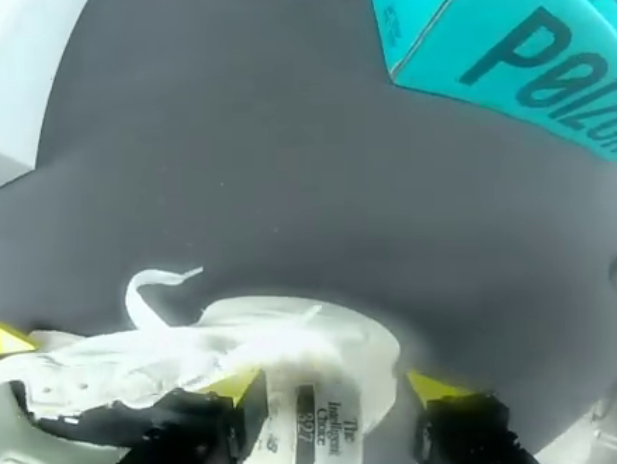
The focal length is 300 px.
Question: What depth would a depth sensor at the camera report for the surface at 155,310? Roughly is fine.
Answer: 17 cm

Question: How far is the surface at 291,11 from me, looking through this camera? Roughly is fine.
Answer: 21 cm

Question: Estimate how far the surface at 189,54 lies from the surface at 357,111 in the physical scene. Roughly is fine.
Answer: 15 cm

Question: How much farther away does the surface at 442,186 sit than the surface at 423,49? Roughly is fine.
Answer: 4 cm

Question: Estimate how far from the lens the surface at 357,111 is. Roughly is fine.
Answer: 21 cm

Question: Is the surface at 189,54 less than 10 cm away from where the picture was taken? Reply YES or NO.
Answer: NO

